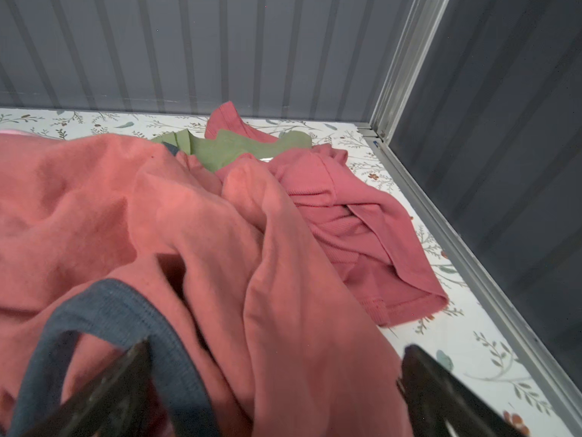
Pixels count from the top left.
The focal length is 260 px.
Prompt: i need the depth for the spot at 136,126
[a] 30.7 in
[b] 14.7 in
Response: b

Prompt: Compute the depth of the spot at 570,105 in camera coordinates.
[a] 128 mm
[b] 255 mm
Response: b

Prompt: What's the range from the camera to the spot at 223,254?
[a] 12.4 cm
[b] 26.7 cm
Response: a

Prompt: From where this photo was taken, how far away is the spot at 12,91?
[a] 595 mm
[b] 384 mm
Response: b

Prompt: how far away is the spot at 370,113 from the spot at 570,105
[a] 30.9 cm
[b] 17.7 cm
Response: a

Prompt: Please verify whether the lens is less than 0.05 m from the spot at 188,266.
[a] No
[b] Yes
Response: a

